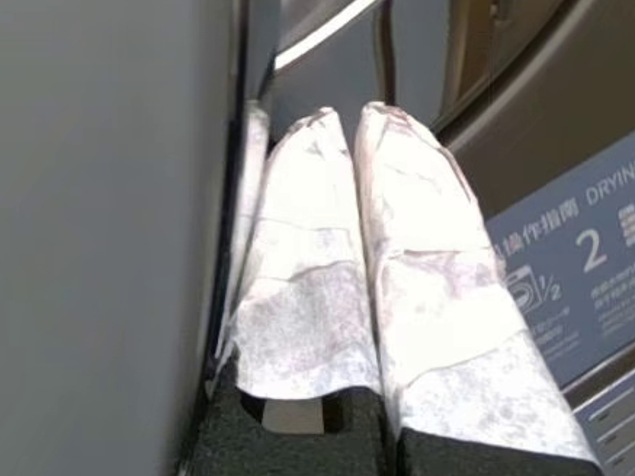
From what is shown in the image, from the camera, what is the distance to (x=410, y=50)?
327 mm

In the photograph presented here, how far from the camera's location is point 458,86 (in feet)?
1.121

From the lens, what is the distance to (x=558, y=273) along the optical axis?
0.393 metres

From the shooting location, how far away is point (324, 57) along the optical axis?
31.4 cm

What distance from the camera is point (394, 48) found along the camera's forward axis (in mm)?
324

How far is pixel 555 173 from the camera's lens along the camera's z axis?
374 mm

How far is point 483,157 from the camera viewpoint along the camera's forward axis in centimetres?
35.8
